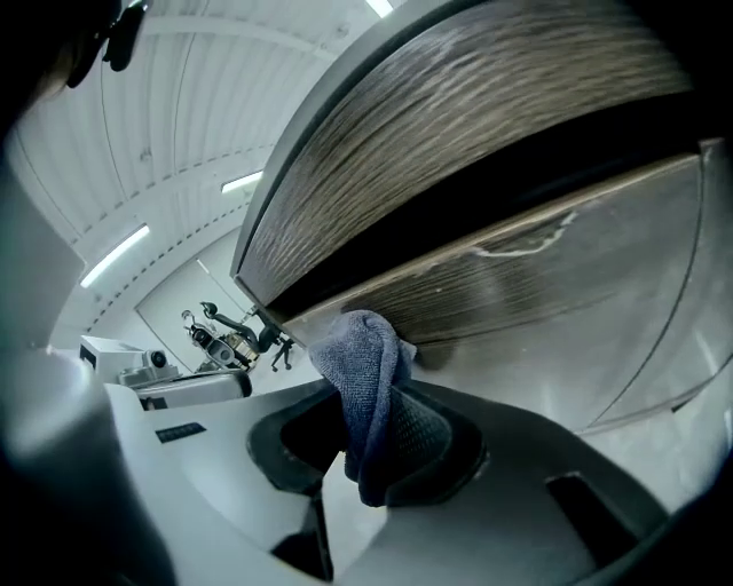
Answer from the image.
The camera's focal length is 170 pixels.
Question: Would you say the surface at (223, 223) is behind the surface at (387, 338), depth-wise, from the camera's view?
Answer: Yes

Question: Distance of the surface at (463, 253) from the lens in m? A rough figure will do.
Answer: Roughly 0.08 m

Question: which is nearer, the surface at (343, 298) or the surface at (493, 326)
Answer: The surface at (493, 326)

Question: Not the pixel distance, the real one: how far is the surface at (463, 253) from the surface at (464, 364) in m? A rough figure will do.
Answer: Roughly 0.10 m

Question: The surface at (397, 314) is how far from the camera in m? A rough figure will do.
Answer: Roughly 0.12 m

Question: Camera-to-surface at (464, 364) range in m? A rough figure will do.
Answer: Roughly 0.12 m

